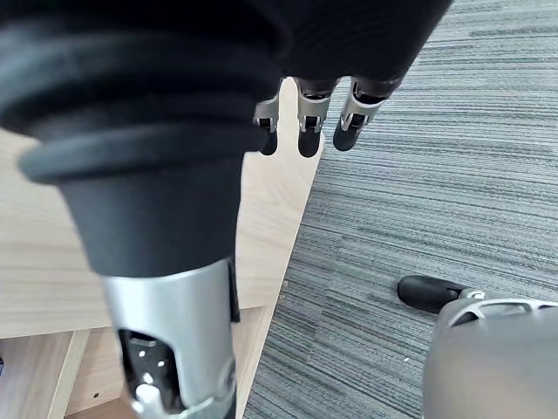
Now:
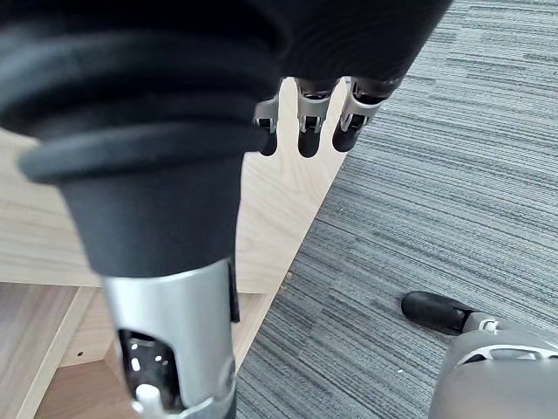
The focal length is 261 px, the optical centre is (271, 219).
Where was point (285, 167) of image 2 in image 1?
[258, 183]
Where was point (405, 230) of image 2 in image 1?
[387, 221]
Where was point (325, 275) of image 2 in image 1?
[320, 277]
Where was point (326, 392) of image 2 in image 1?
[339, 393]
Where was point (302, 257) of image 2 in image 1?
[295, 263]
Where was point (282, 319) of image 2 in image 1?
[285, 327]
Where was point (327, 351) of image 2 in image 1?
[333, 352]
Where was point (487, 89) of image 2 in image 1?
[441, 73]
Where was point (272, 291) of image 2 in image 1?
[272, 302]
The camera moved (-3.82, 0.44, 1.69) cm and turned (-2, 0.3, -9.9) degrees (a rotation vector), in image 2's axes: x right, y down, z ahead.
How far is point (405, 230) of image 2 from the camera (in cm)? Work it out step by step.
In image 1: (387, 221)
Lens distortion: small
Corrected for the turn = (387, 221) rotated by (2, -0.3, 9.9) degrees = (384, 232)
Parallax in x = 384 - 405 = -21 px
Pixels from centre = 384 - 271 = 113 px
Depth = (focal length * move right - pixels from centre * move ahead) / parallax = (261 * (-3.82) - 113 * 1.69) / (-21) = (-997.02 - 190.97) / (-21) = -1187.99 / (-21) = 56.6 cm
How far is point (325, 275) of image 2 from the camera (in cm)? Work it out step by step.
In image 1: (320, 277)
Lens distortion: small
Corrected for the turn = (320, 277) rotated by (2, -0.3, 9.9) degrees = (308, 275)
Parallax in x = 308 - 325 = -17 px
Pixels from centre = 308 - 271 = 37 px
Depth = (focal length * move right - pixels from centre * move ahead) / parallax = (261 * (-3.82) - 37 * 1.69) / (-17) = (-997.02 - 62.53) / (-17) = -1059.55 / (-17) = 62.3 cm
